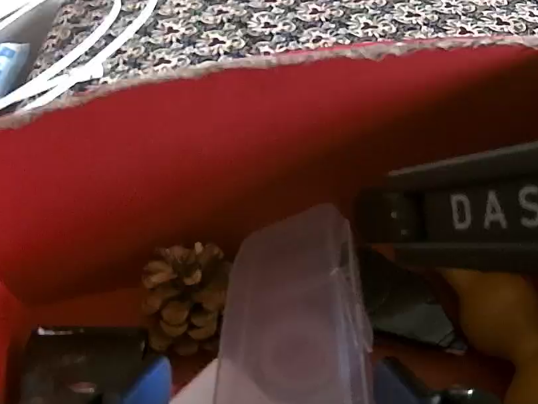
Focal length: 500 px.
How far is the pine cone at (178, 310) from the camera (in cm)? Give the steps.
Real size ≈ 5.2 cm
Edges: (172, 355), (189, 244)
Size in pixels = sqrt((189 - 172)^2 + (355 - 244)^2) = 112 px
Distance = focal length * real size / size in pixels = 500 * 5.2 / 112 = 23.2 cm
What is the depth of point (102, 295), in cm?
24.6
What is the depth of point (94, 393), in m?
0.10
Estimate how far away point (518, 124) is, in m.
0.21
